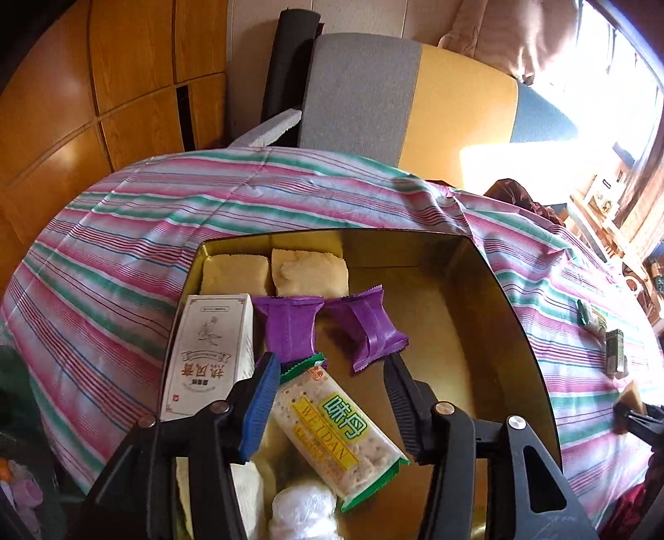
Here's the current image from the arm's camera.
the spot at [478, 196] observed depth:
18.9 inches.
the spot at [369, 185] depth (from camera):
15.8 inches.
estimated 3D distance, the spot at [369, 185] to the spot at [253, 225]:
7.9 inches.
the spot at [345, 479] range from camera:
4.7 inches.
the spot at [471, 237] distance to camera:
11.7 inches.
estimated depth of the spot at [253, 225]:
12.3 inches.
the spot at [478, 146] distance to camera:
29.0 inches.
